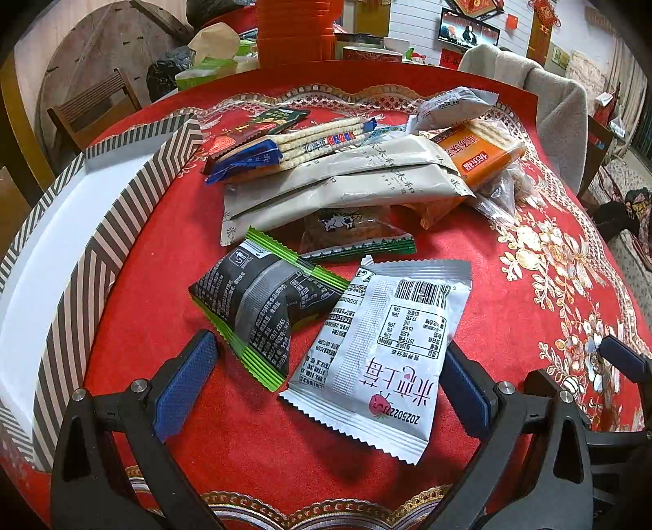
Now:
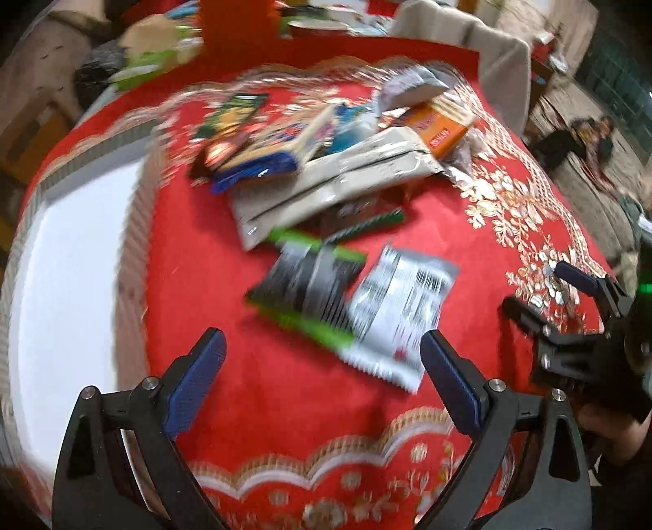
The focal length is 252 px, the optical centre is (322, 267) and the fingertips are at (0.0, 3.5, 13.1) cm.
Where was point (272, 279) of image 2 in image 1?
[212, 277]
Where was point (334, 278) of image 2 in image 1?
[281, 292]
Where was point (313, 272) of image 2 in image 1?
[256, 279]
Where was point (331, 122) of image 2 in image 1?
[351, 132]
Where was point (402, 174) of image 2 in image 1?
[414, 188]
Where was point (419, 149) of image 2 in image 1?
[442, 163]
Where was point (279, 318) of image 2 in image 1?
[215, 326]
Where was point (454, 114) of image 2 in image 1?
[496, 138]
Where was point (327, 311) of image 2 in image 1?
[260, 330]
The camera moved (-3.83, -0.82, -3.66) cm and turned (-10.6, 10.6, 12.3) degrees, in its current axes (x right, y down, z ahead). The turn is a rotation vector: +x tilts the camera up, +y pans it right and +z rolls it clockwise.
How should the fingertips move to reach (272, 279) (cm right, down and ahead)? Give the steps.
Same point in image 1: (212, 277)
Lens distortion: small
Corrected for the turn = (212, 277) rotated by (10.6, -10.6, -12.3) degrees = (151, 260)
Shift in x = 151 - 272 = -121 px
Pixels from centre = 151 - 322 = -171 px
Depth = (focal length * move right - pixels from centre * move ahead) / shift = (252 * (-3.83) - (-171) * (-3.66)) / (-121) = (-965.16 - 625.86) / (-121) = -1591.02 / (-121) = 13.1 cm
Right of the camera = (x - centre x) * depth / focal length = (272 - 322) * 13.1 / 252 = -2.6 cm
Down from the camera = (y - centre y) * depth / focal length = (279 - 267) * 13.1 / 252 = 0.6 cm
Offset = (right, down, depth) - fingertips = (-2.6, 0.6, 13.1) - (0.0, 3.5, 13.1) = (-2.6, -2.9, 0.0) cm
Is that point where the fingertips would close? no
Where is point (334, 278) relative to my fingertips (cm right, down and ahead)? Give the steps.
Same point in image 1: (281, 292)
Lens distortion: small
Corrected for the turn = (281, 292) rotated by (10.6, -10.6, -12.3) degrees = (233, 259)
Shift in x = 233 - 334 = -101 px
Pixels from centre = 233 - 322 = -89 px
Depth = (focal length * move right - pixels from centre * move ahead) / shift = (252 * (-3.83) - (-89) * (-3.66)) / (-101) = (-965.16 - 325.74) / (-101) = -1290.9 / (-101) = 12.8 cm
Right of the camera = (x - centre x) * depth / focal length = (334 - 322) * 12.8 / 252 = 0.6 cm
Down from the camera = (y - centre y) * depth / focal length = (278 - 267) * 12.8 / 252 = 0.6 cm
Offset = (right, down, depth) - fingertips = (0.6, 0.6, 12.8) - (0.0, 3.5, 13.1) = (0.6, -2.9, -0.3) cm
Is that point where the fingertips would close? no
